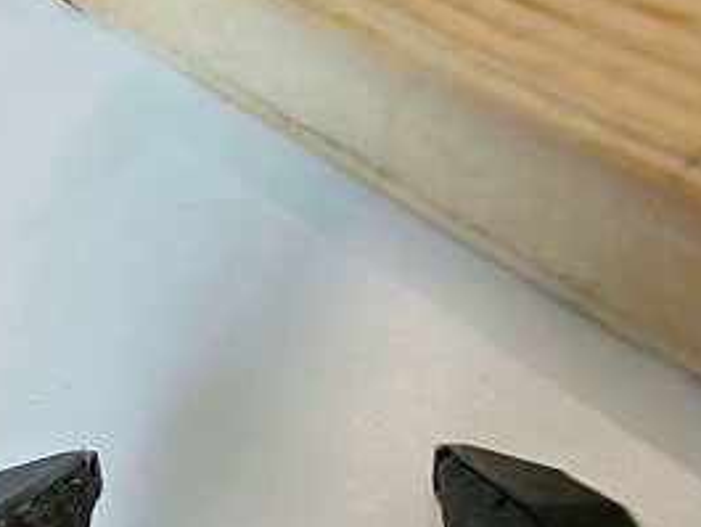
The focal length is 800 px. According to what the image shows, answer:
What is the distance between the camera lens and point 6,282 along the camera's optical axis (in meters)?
0.131

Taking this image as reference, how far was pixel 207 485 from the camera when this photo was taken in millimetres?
108

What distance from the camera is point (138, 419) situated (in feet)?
0.376

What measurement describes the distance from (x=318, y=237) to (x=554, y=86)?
42 millimetres

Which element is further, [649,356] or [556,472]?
[649,356]

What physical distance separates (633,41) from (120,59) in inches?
3.70

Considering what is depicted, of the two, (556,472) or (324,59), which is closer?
(556,472)

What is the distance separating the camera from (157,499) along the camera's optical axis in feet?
0.349

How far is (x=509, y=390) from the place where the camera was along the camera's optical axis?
0.379 ft

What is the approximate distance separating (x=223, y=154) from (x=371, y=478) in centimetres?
6.7

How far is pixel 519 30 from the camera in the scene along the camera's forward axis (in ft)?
0.391

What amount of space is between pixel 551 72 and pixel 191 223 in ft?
0.195

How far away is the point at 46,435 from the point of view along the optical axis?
0.370 ft

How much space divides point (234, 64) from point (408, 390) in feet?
0.219

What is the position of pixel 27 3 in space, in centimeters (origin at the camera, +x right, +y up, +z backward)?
(-6.7, 5.3, -17.3)

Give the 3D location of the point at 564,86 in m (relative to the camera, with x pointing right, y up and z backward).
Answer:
(0.026, 0.021, -0.112)

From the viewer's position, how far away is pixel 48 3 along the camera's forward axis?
172 mm

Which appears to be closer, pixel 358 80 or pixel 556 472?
pixel 556 472

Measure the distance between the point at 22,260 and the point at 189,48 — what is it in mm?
50

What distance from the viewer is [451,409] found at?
11.4cm

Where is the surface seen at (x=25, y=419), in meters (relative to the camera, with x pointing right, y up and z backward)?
(-0.049, -0.023, -0.115)
